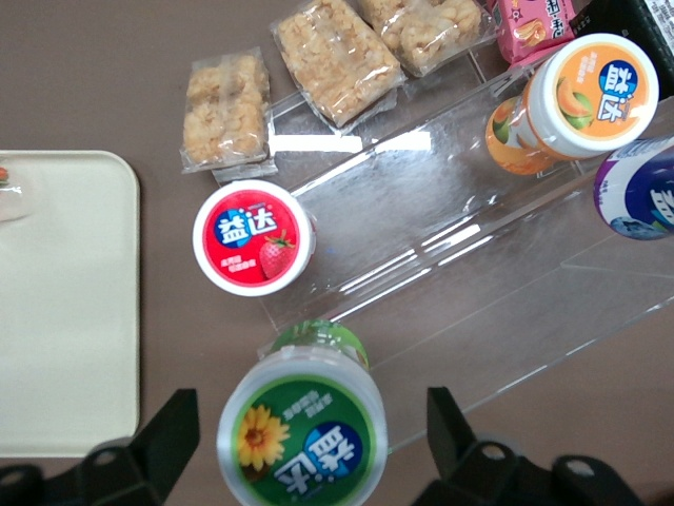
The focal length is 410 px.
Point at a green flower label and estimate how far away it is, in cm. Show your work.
Location: (302, 434)
Opposite edges: (236, 440), (375, 440)
Span in the image = 375 − 236 = 139 px
Actual span ≈ 4.3 cm
Distance from the camera = focal length × actual span ÷ span in the image = 410 × 4.3 ÷ 139 = 12.7 cm
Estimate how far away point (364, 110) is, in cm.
33.6
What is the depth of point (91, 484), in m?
0.088
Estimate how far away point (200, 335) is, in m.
0.359
